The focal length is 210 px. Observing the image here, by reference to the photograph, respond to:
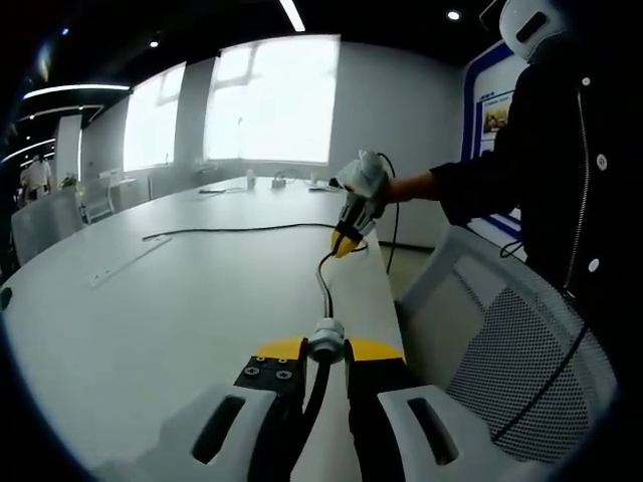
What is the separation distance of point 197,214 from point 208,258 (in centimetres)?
41.2

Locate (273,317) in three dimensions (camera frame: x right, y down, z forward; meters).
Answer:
(-0.076, 0.108, 0.292)

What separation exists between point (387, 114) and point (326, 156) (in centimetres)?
83.3

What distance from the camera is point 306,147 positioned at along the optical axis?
7.326ft

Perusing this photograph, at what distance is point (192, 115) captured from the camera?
2.168 metres

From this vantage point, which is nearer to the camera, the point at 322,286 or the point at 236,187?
the point at 322,286

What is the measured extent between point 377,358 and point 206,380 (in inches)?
8.10

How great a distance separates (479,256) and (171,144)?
12.063ft

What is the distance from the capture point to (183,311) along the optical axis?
263 mm

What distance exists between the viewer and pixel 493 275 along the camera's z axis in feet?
0.662

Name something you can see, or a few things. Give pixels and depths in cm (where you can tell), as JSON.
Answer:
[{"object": "gland", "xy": [327, 340], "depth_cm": 11.3}, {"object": "cable", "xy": [330, 300]}]

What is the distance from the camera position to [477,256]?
0.779ft

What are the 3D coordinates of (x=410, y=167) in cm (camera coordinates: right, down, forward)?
(91.2, -82.7, 205.8)

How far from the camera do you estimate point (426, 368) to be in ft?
0.708

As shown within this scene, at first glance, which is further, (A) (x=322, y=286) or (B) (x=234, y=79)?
(B) (x=234, y=79)

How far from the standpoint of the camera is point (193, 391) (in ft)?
0.505

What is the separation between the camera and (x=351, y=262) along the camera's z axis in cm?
48.2
